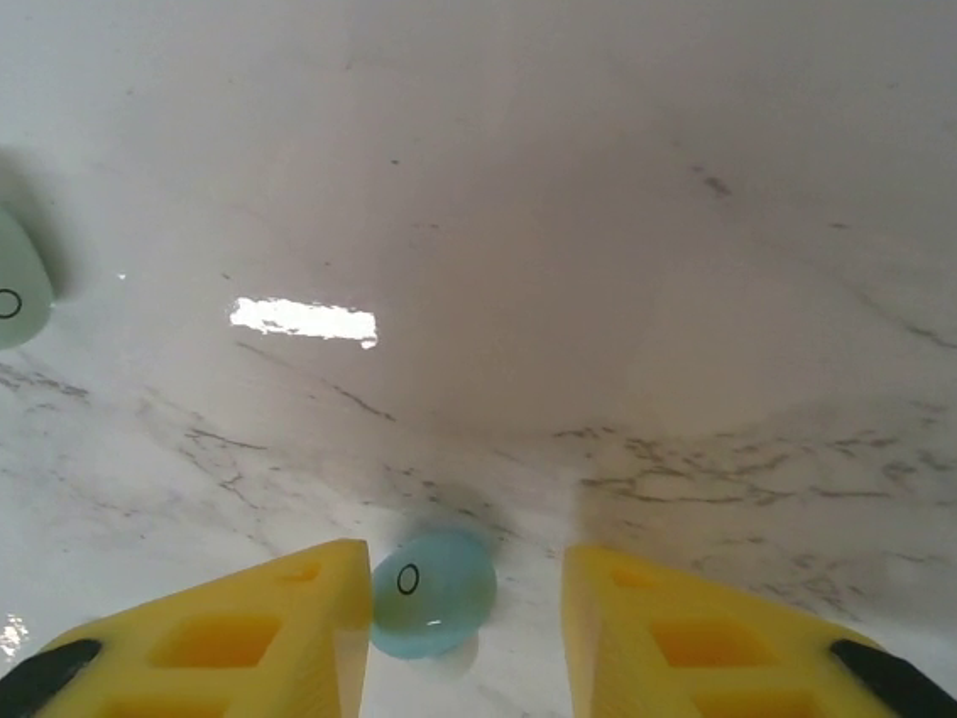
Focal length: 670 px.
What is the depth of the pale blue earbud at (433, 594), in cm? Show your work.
Real span ≈ 1.8 cm
Edges: (433, 526), (433, 656)
Span in pixels = 656 - 526 = 130 px
Depth = focal length * real span / span in pixels = 670 * 1.8 / 130 = 9.3 cm
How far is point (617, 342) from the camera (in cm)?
8.0
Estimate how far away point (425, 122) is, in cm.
7.5
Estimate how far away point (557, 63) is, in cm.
6.8
